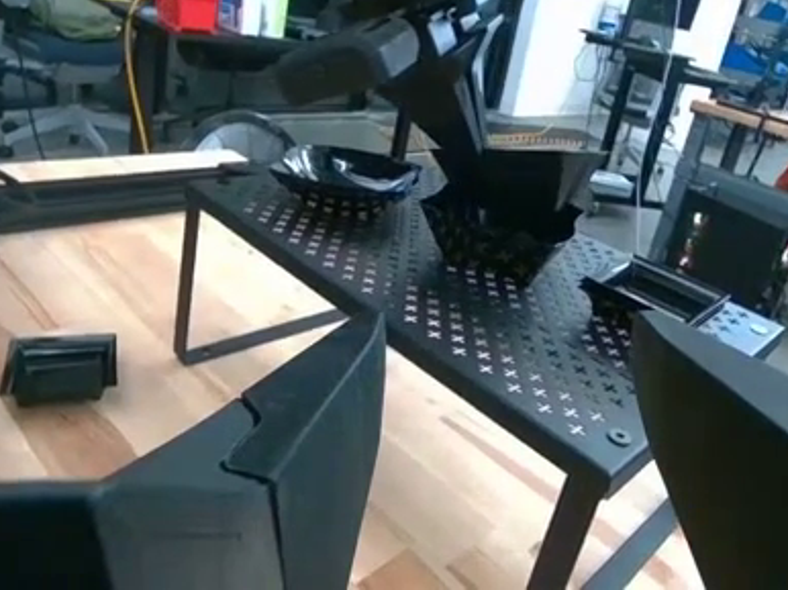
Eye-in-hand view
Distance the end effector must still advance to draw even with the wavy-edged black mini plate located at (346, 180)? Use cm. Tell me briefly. Around 31.7 cm to go.
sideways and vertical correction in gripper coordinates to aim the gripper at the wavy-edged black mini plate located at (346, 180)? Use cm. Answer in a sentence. Move 8.2 cm left and 7.0 cm down.
